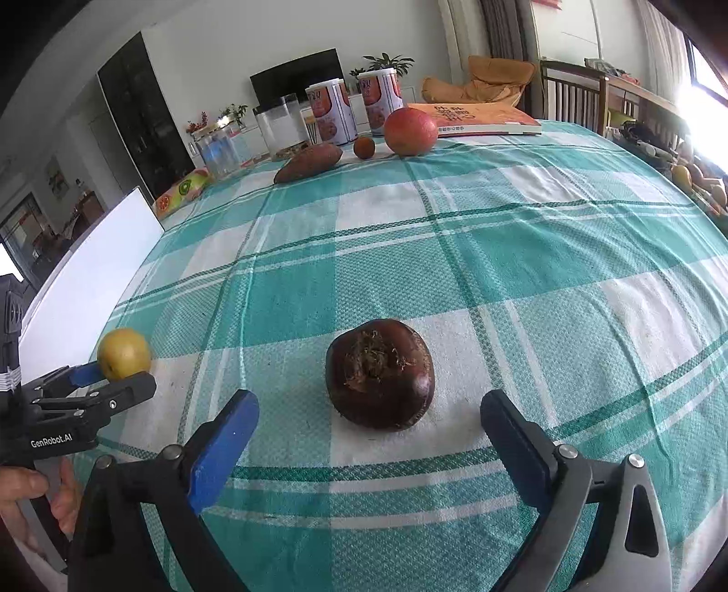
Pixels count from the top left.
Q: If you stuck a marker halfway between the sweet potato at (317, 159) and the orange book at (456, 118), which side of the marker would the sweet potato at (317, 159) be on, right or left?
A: Left.
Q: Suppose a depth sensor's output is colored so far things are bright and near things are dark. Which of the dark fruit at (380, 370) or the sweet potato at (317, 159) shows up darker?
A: The dark fruit.
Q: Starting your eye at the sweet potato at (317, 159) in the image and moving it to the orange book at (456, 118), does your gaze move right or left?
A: Right.
